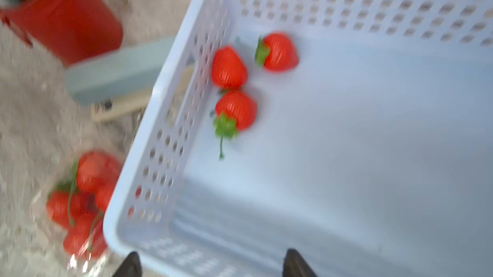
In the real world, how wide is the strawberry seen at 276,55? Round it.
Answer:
4 centimetres.
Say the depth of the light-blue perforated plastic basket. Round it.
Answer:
23 centimetres.
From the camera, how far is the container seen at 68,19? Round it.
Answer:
29 centimetres.
